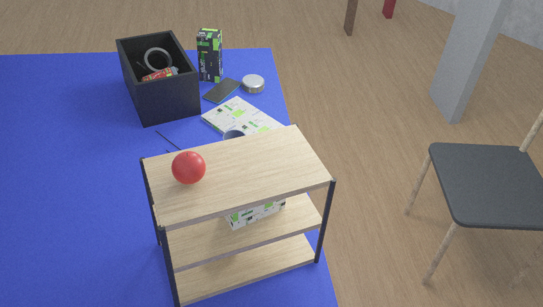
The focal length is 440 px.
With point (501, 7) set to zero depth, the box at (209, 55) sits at -0.61 metres.
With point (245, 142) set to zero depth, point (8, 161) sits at 0.34 metres.
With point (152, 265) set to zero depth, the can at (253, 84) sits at 0.53 metres.
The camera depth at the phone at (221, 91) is 1.60 metres.
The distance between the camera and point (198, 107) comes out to 1.49 metres.
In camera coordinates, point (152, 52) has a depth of 1.52 metres.
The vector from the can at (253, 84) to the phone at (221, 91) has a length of 0.12 metres.
